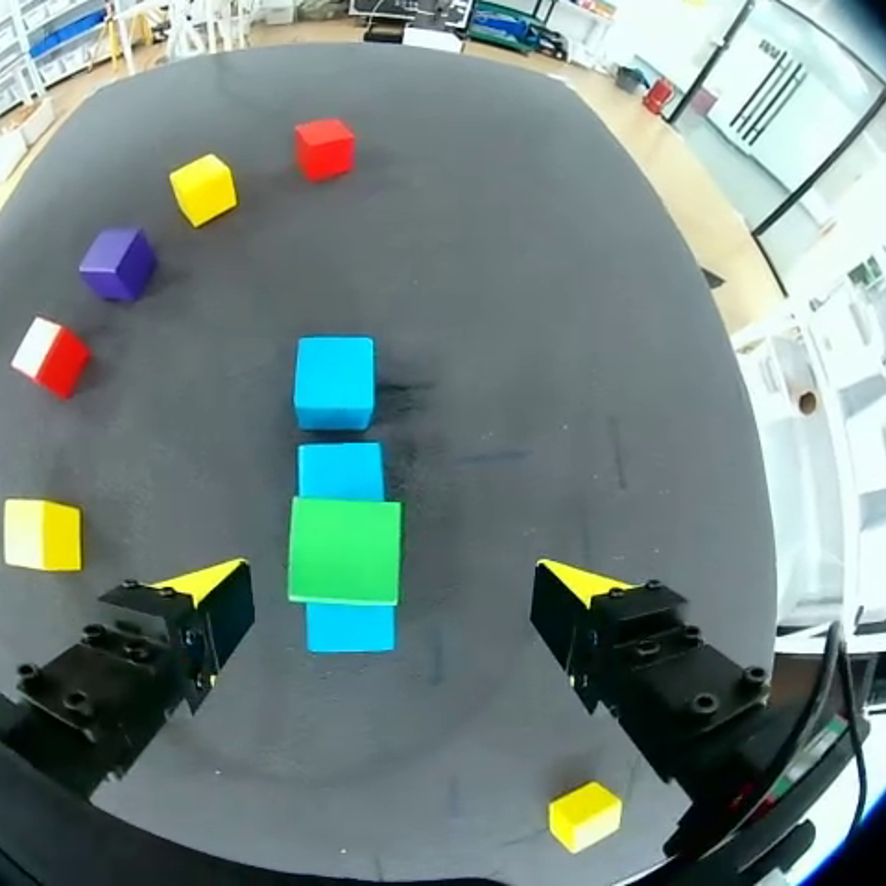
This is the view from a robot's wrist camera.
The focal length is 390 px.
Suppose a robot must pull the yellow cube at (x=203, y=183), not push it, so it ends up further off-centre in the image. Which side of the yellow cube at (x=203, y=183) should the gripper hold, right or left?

left

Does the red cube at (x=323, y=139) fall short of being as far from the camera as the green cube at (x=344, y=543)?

no

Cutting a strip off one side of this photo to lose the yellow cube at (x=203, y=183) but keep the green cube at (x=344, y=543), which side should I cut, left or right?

left

